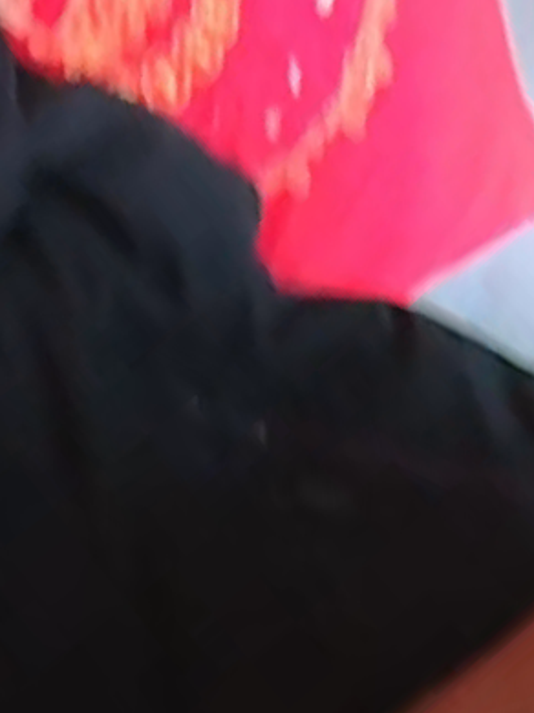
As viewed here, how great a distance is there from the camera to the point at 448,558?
18.22 inches

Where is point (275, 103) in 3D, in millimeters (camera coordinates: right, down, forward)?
(4, -116, 530)

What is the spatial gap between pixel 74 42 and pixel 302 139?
0.11 meters

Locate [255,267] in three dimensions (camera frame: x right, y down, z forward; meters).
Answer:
(-0.005, -0.037, 0.481)

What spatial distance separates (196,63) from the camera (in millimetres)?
515

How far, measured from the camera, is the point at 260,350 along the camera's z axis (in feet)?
1.53

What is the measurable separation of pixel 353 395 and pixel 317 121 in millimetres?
145

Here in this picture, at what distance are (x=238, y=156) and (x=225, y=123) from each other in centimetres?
1.6

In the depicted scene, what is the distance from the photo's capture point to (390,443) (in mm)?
473

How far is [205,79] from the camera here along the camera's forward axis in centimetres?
51.5

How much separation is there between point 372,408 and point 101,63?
19.3 centimetres

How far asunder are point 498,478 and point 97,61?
25.0cm

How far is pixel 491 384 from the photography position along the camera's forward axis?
493mm

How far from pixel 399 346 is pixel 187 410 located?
0.324 feet

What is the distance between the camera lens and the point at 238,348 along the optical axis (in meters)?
0.46

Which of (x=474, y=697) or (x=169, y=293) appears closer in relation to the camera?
(x=474, y=697)

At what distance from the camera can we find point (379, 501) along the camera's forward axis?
0.47 m

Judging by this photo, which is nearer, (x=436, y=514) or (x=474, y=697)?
(x=474, y=697)

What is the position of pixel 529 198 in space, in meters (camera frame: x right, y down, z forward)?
(0.163, -0.097, 0.718)

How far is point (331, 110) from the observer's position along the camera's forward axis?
1.814 ft
